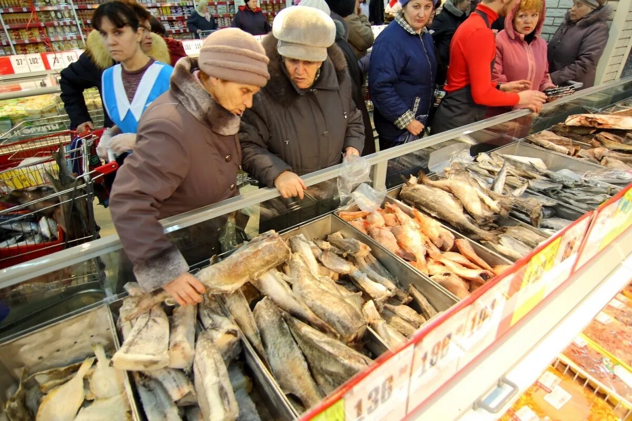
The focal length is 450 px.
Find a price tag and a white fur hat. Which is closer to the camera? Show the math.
Price tag: at (435, 359), depth ≈ 108.9 cm
White fur hat: at (304, 32), depth ≈ 167.9 cm
Comparison: 108.9 < 167.9
Closer to the camera: price tag
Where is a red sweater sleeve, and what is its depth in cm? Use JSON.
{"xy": [484, 71], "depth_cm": 263.7}
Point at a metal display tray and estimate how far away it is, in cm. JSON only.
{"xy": [383, 259], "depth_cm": 162.0}
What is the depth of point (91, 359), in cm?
130.6
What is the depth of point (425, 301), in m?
1.474
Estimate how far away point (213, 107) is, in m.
1.418
